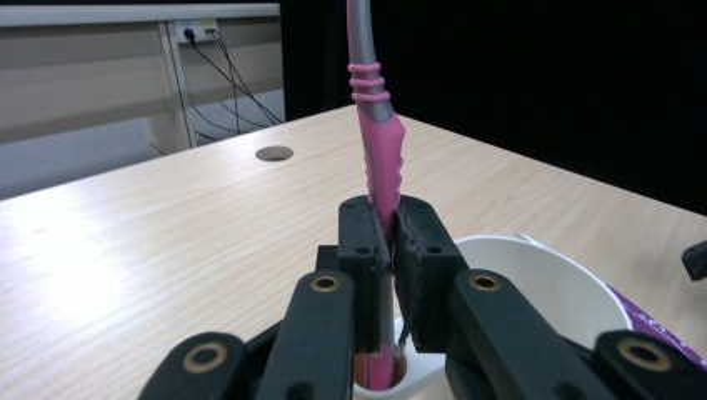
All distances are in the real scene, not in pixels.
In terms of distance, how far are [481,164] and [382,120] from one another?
0.42 metres

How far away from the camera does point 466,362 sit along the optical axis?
69mm

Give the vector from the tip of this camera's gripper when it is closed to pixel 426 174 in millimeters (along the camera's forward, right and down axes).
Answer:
(324, 78, -39)

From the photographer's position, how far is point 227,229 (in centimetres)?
32.8

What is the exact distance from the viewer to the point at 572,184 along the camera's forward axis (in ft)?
1.42

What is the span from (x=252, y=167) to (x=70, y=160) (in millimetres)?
1767

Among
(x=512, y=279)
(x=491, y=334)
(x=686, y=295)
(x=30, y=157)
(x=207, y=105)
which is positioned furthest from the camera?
(x=30, y=157)

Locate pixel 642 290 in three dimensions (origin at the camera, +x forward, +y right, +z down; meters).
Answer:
(0.286, 0.230, 0.072)

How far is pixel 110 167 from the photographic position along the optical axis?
5.425 ft

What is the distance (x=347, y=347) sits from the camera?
5.5 centimetres

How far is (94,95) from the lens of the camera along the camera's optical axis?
4.014 ft

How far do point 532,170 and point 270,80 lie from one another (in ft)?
4.87

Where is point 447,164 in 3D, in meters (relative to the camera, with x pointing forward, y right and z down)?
(0.464, 0.120, -0.046)

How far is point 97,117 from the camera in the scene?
4.128ft

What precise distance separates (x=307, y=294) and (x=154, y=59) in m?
1.53

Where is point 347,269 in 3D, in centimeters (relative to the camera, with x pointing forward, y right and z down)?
(7.5, -0.1, 1.4)

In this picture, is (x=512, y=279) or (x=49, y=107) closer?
(x=512, y=279)

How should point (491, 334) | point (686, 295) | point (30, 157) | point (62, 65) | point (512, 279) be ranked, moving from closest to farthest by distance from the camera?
point (491, 334)
point (512, 279)
point (686, 295)
point (62, 65)
point (30, 157)

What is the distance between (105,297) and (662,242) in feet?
1.57

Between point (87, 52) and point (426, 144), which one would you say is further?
point (87, 52)

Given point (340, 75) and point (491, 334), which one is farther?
point (340, 75)

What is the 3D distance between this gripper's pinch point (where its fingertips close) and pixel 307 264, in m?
0.19

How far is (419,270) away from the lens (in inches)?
2.95

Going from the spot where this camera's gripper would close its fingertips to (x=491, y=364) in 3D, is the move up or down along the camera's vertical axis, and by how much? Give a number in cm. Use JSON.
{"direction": "down", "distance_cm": 1.7}

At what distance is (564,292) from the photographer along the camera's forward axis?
0.546 feet

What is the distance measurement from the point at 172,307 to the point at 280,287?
7.5 cm

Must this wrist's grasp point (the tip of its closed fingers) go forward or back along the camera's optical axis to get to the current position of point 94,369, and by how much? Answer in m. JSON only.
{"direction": "forward", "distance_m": 0.094}
